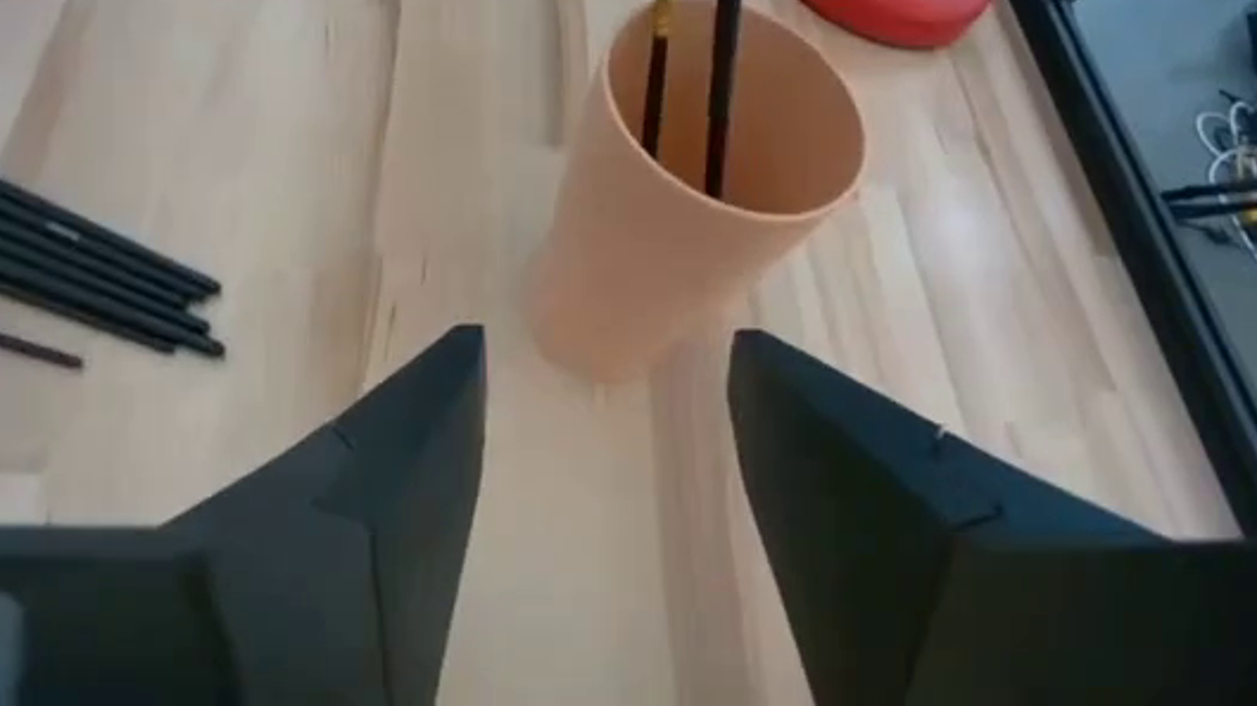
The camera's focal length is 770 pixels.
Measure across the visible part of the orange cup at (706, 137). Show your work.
True size ≈ 13.9 cm
Endpoints: (528, 307), (807, 42)
Size in pixels = sqrt((807 - 528)^2 + (307 - 42)^2) = 385 px
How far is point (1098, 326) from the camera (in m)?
0.379
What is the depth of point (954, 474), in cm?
6.7
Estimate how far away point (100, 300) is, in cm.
26.5
